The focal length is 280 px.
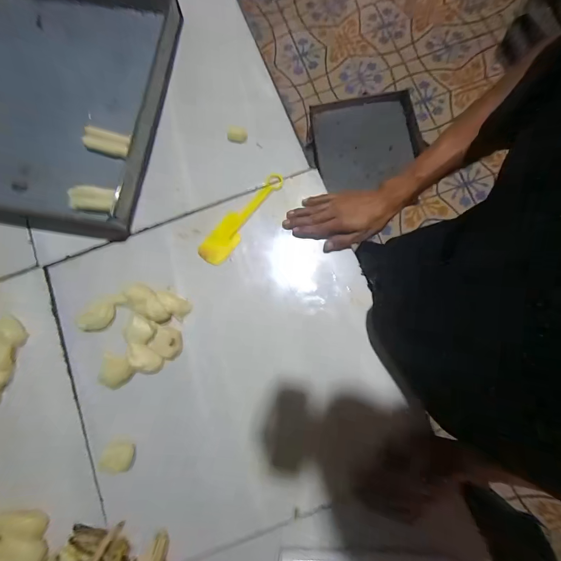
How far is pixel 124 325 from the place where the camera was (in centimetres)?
44.8

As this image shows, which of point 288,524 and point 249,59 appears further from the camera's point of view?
point 249,59

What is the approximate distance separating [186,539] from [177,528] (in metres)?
0.020

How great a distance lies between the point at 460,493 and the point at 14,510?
63.1cm

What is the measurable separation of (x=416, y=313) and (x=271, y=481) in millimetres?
327

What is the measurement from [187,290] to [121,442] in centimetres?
24.3

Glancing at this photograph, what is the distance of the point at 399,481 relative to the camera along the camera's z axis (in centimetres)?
39.1

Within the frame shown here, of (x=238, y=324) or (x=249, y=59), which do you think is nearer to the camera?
(x=238, y=324)

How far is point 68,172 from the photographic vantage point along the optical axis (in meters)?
0.494

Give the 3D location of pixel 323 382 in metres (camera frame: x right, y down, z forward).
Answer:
(0.066, 0.159, 0.437)

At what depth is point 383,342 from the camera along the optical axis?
0.430 metres

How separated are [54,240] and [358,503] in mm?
637

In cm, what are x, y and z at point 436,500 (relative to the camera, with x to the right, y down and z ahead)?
(20.7, 29.2, 37.4)

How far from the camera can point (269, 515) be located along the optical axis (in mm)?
401

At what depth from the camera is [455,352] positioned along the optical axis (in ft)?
1.286

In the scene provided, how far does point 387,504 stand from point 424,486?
0.057 metres

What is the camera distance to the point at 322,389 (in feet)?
1.426

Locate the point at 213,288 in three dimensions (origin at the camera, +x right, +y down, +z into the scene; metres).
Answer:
(-0.111, 0.013, 0.467)

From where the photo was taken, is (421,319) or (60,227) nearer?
(421,319)

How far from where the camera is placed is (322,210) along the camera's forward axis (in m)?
0.457

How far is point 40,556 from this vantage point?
0.396 metres
